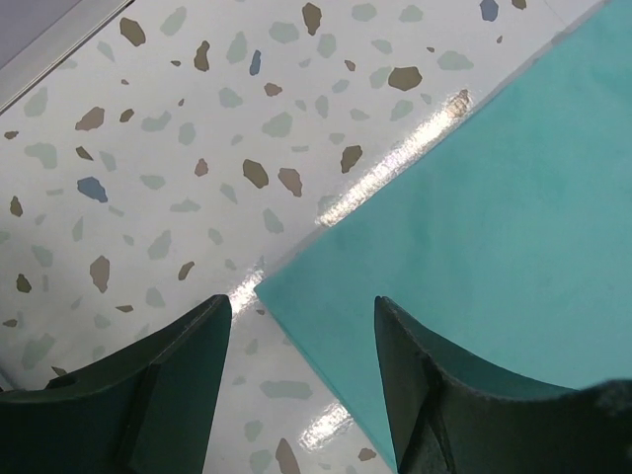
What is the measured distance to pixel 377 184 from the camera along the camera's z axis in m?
0.244

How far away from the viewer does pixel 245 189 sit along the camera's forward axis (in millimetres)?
242

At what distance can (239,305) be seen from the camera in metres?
0.242

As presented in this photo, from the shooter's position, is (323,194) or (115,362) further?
(323,194)

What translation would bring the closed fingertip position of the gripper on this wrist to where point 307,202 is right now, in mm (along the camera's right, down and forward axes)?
(-1, -48, 95)

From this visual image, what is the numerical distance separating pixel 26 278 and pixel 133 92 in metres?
0.136

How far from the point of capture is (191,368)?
0.101 m

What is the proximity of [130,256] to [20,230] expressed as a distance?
72 mm

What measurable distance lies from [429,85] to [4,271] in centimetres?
29.3

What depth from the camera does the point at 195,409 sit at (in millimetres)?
104

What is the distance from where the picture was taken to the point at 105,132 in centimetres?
24.1

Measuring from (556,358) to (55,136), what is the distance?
0.349 m

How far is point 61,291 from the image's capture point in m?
0.240

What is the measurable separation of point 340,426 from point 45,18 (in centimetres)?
31.7

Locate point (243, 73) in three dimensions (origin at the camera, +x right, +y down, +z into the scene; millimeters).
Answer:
(-50, -105, 243)

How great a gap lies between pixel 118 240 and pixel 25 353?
0.303 feet

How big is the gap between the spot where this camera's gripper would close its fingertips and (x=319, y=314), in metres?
0.097

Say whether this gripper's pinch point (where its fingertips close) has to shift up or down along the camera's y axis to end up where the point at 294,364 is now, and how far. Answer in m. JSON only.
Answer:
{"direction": "down", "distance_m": 0.054}

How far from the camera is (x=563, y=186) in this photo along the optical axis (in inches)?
9.67

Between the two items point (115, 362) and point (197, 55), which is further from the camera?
point (197, 55)

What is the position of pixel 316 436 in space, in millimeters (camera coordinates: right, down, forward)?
(-4, 125, 243)

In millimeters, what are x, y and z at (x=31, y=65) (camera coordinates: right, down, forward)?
(-184, -110, 241)

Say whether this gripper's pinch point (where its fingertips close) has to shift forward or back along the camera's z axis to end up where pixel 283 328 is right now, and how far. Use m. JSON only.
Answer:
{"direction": "forward", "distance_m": 0.094}

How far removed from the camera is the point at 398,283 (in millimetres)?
244
